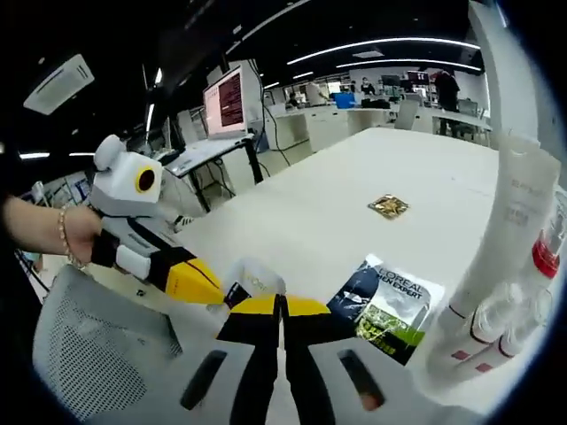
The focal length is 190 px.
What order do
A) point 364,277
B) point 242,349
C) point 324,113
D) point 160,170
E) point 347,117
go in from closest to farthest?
point 242,349, point 160,170, point 364,277, point 347,117, point 324,113

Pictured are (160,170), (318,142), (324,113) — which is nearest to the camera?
(160,170)

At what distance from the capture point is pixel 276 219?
36.7 centimetres

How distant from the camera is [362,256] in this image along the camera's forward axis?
0.774ft

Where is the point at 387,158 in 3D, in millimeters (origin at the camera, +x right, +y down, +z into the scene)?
(336, -174, 506)

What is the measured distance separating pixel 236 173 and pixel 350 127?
163.1cm

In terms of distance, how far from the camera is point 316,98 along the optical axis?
13.387ft

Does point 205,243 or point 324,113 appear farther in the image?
point 324,113

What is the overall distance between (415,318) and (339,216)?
0.220 meters

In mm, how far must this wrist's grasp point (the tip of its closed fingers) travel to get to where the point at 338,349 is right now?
77

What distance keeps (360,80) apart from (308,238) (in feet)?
18.458

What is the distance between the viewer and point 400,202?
1.013ft

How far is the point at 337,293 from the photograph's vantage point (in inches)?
7.74

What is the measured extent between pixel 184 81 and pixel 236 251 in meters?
0.688

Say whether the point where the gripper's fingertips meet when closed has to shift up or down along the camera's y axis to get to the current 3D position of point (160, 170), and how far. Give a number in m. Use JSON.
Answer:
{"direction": "up", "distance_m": 0.102}

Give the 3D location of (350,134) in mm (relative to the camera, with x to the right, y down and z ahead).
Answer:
(948, -1084, 2289)

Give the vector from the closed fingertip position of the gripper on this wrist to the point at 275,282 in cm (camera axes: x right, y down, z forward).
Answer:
(-1.6, -0.4, 0.5)

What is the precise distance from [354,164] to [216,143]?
1.527 feet

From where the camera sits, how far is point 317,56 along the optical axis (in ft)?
12.562

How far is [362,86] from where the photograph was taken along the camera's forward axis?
3.951m

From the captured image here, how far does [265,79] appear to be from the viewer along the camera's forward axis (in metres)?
4.224

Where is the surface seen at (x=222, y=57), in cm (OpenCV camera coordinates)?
(-22.0, -58.4, 49.9)

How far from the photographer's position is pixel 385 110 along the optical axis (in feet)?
5.883

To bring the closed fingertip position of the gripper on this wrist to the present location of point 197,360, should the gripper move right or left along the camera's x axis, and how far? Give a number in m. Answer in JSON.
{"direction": "left", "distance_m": 0.040}

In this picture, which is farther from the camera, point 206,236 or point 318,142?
point 318,142

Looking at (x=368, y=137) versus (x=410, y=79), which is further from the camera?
(x=410, y=79)

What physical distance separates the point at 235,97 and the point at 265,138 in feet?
11.024
